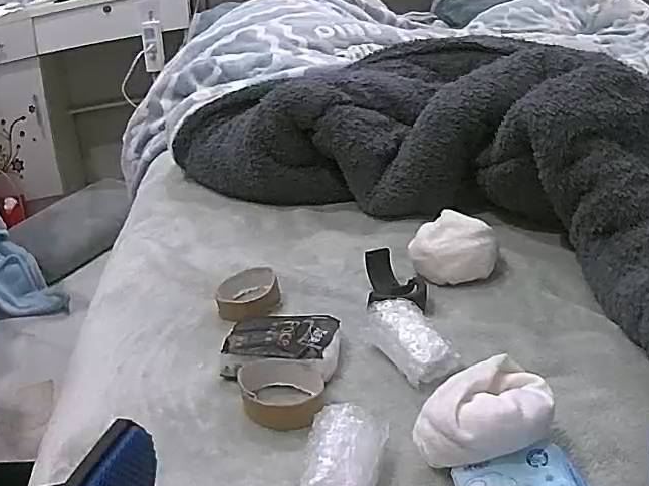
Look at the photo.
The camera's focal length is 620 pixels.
[request] A vertical partition drawn in the image halfway between the brown tape roll at 285,392 and the white crumpled wad at 486,407 splits the picture in two. Which part holds the brown tape roll at 285,392: right or left?
[reply] left
[request] Suppose the image were accidentally flipped horizontally. Would the bubble-wrap roll at 343,459 then show up to the right or left of the white crumpled wad at 486,407?
[reply] right
